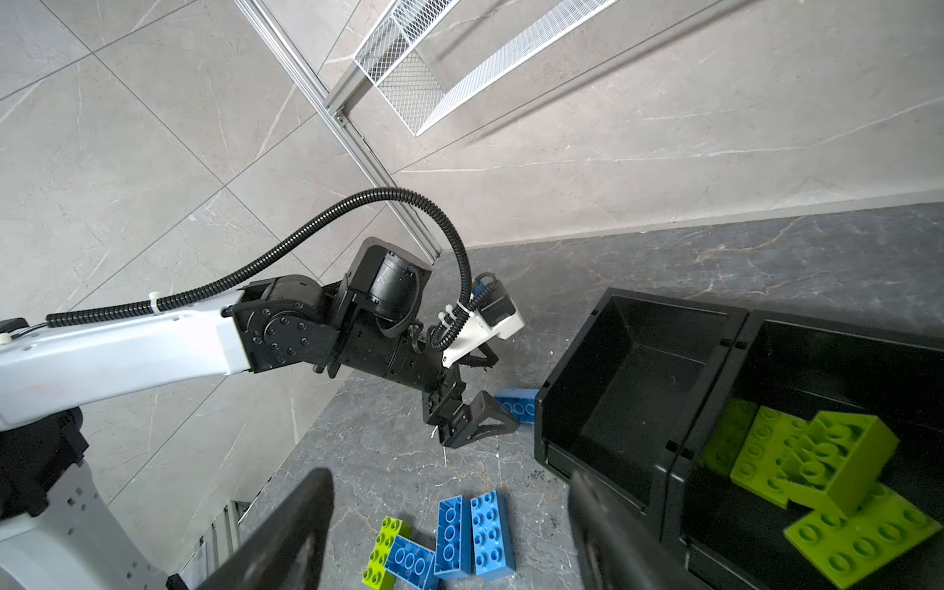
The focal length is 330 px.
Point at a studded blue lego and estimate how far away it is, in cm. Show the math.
Position in the image: (489, 515)
Endpoints: (473, 538), (509, 532)
Apparent size = √((509 - 473)² + (538 - 532)²) = 36 px
Physical size ≈ 3.6 cm
Depth = focal length × physical size / apparent size = 330 × 3.6 / 36 = 33.0 cm
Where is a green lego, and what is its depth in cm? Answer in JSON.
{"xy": [831, 545], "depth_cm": 19.8}
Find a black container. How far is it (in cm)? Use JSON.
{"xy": [624, 392], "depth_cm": 34.6}
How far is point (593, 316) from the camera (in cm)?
33.9
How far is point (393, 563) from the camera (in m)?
0.364
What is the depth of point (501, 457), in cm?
38.9
